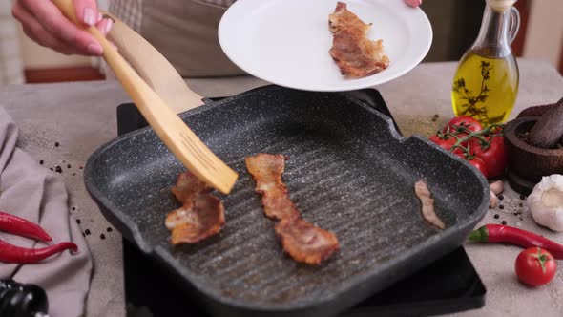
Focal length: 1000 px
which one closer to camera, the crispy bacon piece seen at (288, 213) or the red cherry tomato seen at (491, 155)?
The crispy bacon piece.
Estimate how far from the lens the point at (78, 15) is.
72.7cm.
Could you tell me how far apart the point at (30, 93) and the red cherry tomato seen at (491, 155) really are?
44.1cm.
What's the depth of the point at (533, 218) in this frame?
78.5cm.
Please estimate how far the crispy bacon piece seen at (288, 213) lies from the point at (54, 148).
26.6cm.
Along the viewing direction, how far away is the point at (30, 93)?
95.5cm.
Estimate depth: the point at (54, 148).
87.1cm.
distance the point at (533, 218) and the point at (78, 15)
38.3cm.
